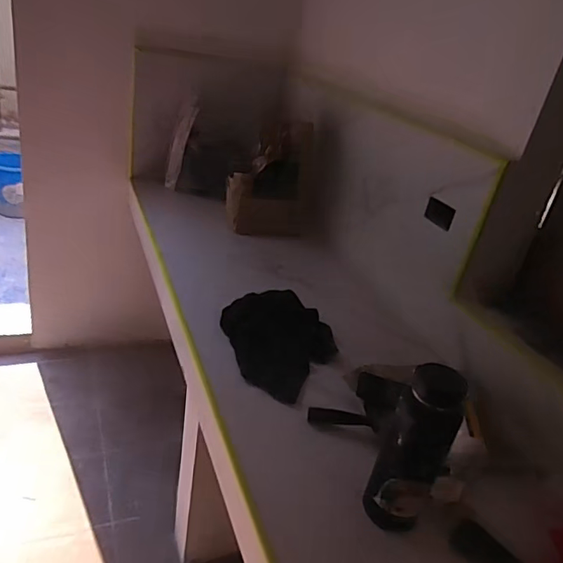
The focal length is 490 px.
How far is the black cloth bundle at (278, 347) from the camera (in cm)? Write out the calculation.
Edge pixels: (222, 309), (305, 382)
Physical size: about 25.8 cm
Apparent size = sqrt((305 - 222)^2 + (382 - 309)^2) = 111 px
Distance from the camera = focal length * physical size / apparent size = 490 * 25.8 / 111 = 113.9 cm
